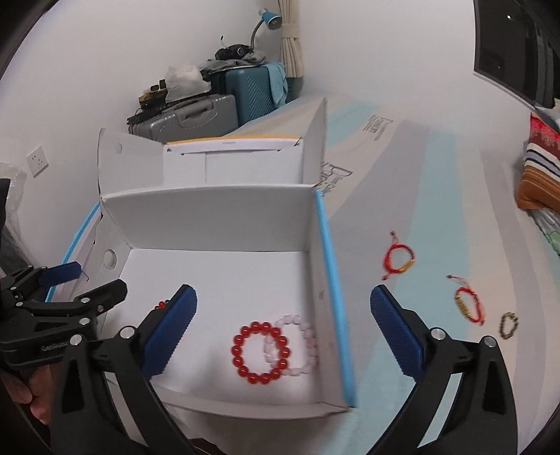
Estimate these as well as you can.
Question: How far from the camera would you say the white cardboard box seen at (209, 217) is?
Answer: approximately 28.4 cm

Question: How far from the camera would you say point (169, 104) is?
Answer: approximately 66.7 cm

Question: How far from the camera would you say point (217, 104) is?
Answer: approximately 76.0 cm

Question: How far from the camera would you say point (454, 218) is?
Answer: approximately 40.8 cm

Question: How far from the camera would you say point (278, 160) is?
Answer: approximately 46.7 cm

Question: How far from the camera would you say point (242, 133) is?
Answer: approximately 72.3 cm

